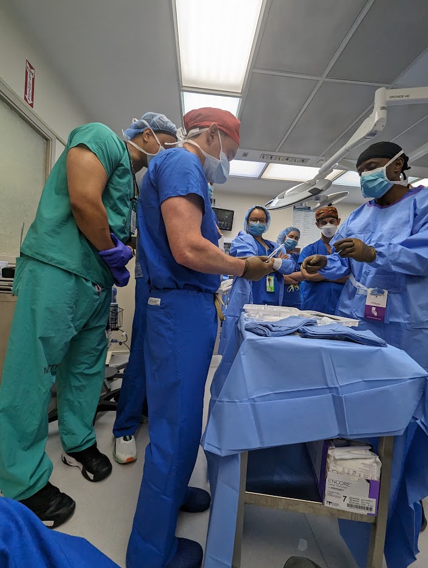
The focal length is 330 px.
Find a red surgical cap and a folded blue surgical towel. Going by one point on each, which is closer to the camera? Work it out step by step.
Red surgical cap: pixel (212, 118), depth ≈ 131.1 cm
Folded blue surgical towel: pixel (342, 334), depth ≈ 93.3 cm
Comparison: 93.3 < 131.1
Answer: folded blue surgical towel
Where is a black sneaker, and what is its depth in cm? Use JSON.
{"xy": [50, 505], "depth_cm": 121.5}
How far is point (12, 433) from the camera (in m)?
1.137
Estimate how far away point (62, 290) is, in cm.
120.8
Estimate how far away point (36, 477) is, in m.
1.160
